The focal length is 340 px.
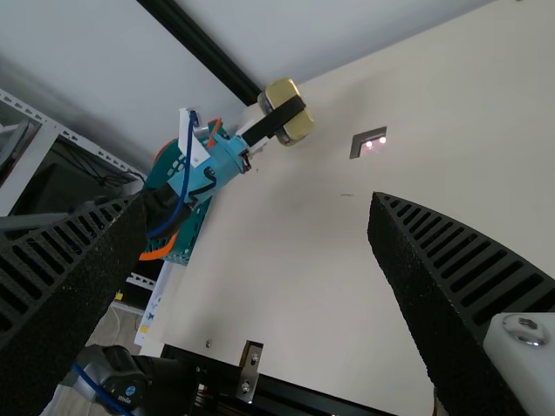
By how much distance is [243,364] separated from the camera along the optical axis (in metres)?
0.52

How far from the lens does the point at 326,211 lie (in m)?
0.55

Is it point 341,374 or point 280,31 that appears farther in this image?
point 280,31

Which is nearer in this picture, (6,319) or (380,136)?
(6,319)

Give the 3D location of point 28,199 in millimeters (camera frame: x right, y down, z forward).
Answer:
(-856, -30, 1166)

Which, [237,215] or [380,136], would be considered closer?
[380,136]

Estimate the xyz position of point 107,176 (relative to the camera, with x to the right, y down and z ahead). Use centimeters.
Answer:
(-67.2, -12.5, 135.1)

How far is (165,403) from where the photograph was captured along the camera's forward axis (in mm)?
514

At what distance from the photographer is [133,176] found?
1.34 m

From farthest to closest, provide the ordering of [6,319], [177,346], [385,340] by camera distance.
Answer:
[177,346] > [385,340] > [6,319]

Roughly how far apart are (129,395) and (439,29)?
0.73 metres

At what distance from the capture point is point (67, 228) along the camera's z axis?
3.51 inches

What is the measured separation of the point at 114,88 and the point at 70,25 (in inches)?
8.48

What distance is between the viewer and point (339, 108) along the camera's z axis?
0.65 metres

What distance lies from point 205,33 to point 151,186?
0.42 meters

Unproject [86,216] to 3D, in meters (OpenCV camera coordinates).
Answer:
(-0.053, 0.002, 0.095)

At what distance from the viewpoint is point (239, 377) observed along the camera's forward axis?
51.2 centimetres

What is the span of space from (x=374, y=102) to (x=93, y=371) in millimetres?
582

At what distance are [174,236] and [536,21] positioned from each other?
699 mm

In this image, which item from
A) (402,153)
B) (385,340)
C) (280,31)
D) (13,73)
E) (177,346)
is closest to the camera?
(385,340)

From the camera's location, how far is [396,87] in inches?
22.77

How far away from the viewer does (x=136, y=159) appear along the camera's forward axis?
1457 millimetres

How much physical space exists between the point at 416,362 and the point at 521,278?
1.136ft
